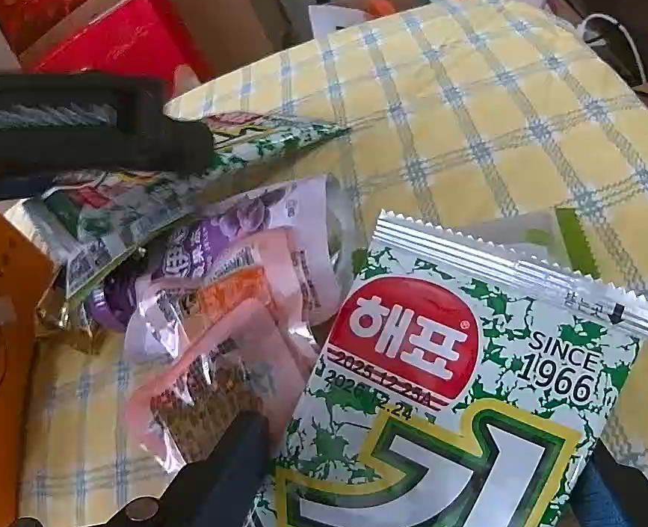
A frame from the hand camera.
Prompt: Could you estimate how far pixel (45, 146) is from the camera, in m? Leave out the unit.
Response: 0.088

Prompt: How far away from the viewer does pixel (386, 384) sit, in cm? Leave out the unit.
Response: 10.1

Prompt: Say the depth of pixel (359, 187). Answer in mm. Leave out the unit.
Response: 198

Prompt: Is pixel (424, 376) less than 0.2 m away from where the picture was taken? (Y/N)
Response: Y.

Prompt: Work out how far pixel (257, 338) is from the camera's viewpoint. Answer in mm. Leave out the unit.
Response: 137

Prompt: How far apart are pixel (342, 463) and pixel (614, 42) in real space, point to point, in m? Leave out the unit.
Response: 0.501

